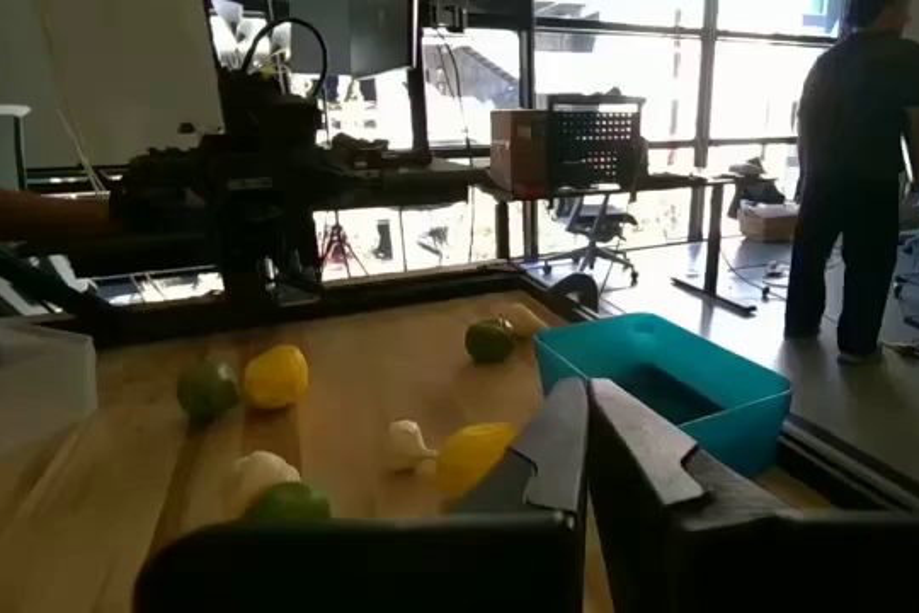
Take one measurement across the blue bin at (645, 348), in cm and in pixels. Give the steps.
True span: about 20.3 cm
Opposite edges: (547, 331), (780, 429)
Span in the image = sqrt((780 - 547)^2 + (429 - 331)^2) = 253 px
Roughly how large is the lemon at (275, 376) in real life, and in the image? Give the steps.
True span: about 5.2 cm
Opposite edges: (275, 348), (275, 407)
Span in the image = 407 - 348 = 59 px
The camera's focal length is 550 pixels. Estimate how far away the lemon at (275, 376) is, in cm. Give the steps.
Depth = focal length * true span / span in the image = 550 * 5.2 / 59 = 48.5 cm
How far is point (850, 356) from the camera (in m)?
2.596
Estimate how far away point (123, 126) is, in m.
2.446
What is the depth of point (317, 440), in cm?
44.3
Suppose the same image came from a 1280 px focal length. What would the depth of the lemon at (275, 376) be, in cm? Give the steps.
Depth = focal length * true span / span in the image = 1280 * 5.2 / 59 = 112.8 cm
